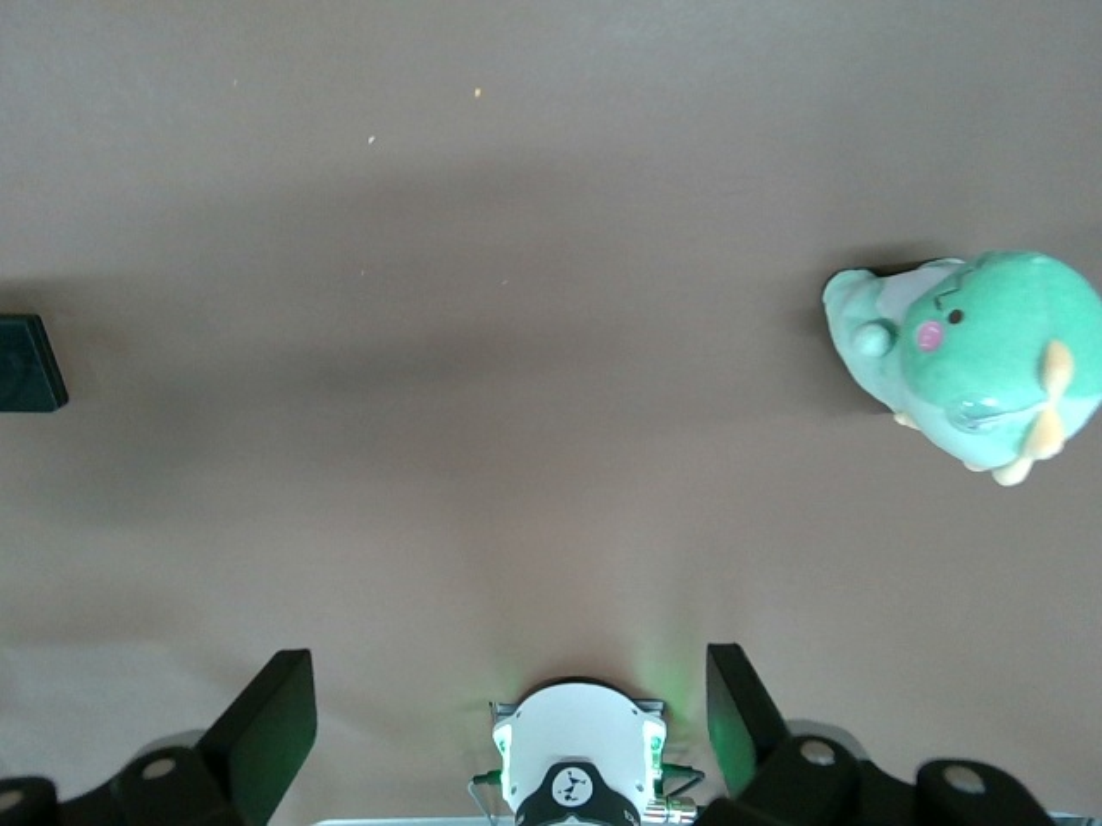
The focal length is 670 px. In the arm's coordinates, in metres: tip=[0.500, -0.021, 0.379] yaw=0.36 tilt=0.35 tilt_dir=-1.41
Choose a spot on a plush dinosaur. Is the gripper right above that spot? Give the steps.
Plush dinosaur: at (982, 351)
Where the gripper would land: (570, 272)
Gap right in the picture ≈ 0.224 m
Gap up in the picture ≈ 0.000 m
Picture right, in the arm's axes = (cos(yaw), sin(yaw)) = (cos(0.36), sin(0.36)) = (0.936, 0.352)
Picture up, in the arm's axes = (-sin(yaw), cos(yaw)) = (-0.352, 0.936)
Move = gap right * picture right + gap up * picture up = 0.224 * (0.936, 0.352) + 0.000 * (-0.352, 0.936) = (0.210, 0.079) m
New position = tip + move = (0.500, -0.021) + (0.210, 0.079) = (0.710, 0.058) m
Distance to move = sqrt(0.210^2 + 0.079^2) = 0.224 m
Lined up (within 0.02 m)? 0.224 >= 0.02, so no
